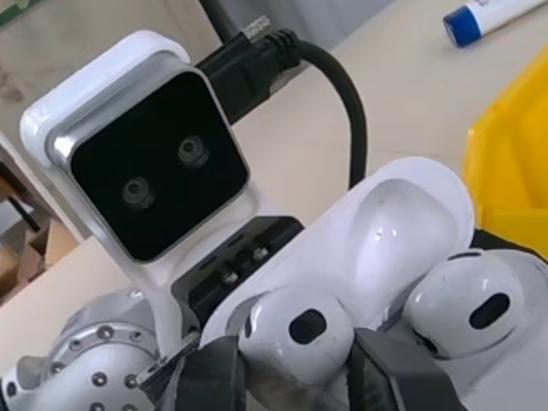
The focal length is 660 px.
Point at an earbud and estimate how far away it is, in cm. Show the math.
Position in the image: (467, 302)
Endpoints: (434, 267), (498, 341)
Size in the image = sqrt((498 - 434)^2 + (341 - 267)^2) = 98 px
Physical size ≈ 2.0 cm
Depth = focal length * physical size / size in the image = 660 * 2.0 / 98 = 13.5 cm
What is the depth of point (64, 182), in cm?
17.3
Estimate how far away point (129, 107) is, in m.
0.168
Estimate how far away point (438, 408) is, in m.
0.073
